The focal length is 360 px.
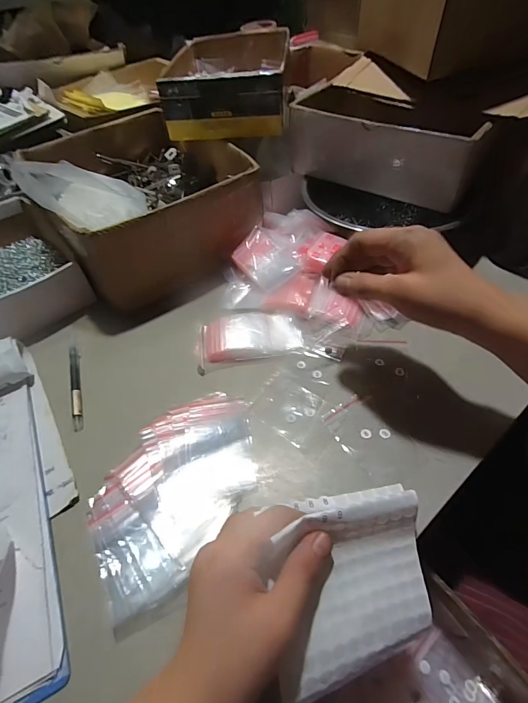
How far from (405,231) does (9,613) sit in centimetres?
42.8

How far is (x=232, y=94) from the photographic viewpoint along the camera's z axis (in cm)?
49.7

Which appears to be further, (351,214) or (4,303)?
(351,214)

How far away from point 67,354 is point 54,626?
276 millimetres

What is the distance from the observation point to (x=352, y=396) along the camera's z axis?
1.244 ft

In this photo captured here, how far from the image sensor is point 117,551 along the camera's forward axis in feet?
0.97

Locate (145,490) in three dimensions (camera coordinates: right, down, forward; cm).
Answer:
(-10.4, 12.2, 31.9)

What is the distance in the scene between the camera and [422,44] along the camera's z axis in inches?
16.73

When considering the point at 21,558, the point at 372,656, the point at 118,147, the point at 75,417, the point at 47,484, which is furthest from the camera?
the point at 118,147

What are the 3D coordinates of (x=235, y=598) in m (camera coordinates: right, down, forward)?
(-0.017, 0.145, 0.213)

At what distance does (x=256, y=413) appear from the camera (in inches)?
14.75

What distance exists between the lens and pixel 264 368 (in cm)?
41.2

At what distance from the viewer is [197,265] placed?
493 mm

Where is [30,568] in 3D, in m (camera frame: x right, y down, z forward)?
(-0.189, 0.176, 0.293)

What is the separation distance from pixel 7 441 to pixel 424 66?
24.61 inches

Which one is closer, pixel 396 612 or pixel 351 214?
pixel 396 612

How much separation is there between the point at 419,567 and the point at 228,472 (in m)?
0.17

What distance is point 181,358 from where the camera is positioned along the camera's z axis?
42.4cm

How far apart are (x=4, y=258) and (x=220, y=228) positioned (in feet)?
1.16

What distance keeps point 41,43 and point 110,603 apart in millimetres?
1014

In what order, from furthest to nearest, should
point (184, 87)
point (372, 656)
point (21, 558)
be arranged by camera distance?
1. point (184, 87)
2. point (21, 558)
3. point (372, 656)

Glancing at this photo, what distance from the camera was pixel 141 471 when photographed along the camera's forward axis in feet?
1.08

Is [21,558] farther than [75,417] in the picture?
No
